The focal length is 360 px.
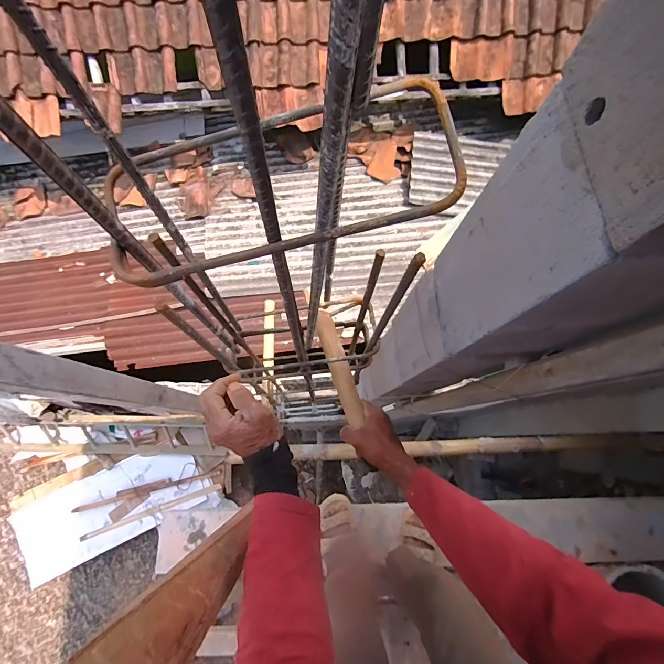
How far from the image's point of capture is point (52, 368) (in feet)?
1.097

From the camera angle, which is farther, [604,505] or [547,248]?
[604,505]

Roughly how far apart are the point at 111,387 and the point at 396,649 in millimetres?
1213

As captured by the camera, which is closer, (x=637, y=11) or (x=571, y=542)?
(x=637, y=11)

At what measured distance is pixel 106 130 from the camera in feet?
0.725

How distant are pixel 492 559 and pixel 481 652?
0.315 meters

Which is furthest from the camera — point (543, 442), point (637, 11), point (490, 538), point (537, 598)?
point (543, 442)

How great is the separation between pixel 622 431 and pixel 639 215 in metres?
1.876

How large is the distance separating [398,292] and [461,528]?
0.998 feet

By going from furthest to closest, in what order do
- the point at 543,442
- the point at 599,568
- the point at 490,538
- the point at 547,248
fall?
the point at 543,442
the point at 599,568
the point at 490,538
the point at 547,248

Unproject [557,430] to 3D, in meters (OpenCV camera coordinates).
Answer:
(1.286, 0.561, 2.040)

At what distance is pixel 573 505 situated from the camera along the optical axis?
1163mm

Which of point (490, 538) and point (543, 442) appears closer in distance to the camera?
point (490, 538)

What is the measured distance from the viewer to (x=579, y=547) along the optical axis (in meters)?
1.126

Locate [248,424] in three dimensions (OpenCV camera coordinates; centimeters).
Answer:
(-10.0, 11.1, 42.8)

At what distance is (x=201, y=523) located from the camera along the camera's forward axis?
1.210 meters

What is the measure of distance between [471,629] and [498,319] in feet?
2.078

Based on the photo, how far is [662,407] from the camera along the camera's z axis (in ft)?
4.241

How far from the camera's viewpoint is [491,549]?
0.406m

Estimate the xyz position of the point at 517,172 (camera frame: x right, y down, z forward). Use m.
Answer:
(0.108, -0.093, 0.207)

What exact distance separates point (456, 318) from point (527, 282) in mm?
106

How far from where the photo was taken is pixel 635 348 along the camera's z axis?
23.7 cm

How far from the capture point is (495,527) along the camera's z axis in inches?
16.64
